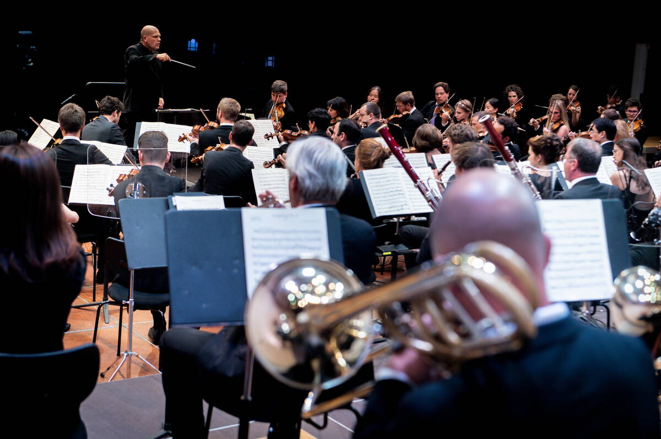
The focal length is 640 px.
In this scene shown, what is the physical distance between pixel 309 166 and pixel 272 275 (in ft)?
3.62

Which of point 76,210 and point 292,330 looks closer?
point 292,330

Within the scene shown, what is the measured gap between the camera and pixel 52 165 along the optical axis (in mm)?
1931

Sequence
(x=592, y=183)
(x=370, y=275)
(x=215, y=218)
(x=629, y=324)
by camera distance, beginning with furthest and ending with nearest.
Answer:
1. (x=592, y=183)
2. (x=370, y=275)
3. (x=215, y=218)
4. (x=629, y=324)

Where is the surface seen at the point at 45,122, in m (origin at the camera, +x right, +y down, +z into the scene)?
(-2.91, -1.00, 6.51)

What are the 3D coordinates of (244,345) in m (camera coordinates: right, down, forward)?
(-0.29, 0.43, 2.15)

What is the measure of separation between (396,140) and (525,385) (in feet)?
25.3

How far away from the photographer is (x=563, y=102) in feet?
27.7

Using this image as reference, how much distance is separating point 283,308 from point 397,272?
491 centimetres

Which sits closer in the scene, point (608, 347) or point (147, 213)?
point (608, 347)

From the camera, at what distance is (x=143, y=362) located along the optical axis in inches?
152

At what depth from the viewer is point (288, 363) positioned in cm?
116

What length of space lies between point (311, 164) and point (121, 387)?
171 centimetres

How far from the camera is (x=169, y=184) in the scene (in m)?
4.30

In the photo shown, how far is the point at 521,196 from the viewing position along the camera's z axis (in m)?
1.04

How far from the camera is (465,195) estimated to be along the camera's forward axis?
103cm

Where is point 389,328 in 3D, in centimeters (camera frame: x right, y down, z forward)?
(9, 17, 99)

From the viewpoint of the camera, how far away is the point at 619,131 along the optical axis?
700 centimetres

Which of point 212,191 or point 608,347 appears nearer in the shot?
point 608,347

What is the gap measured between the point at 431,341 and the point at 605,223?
5.96 ft

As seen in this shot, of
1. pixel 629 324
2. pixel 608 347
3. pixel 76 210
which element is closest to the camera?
pixel 608 347

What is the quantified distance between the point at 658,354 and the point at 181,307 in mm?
1793

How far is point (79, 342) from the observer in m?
4.11
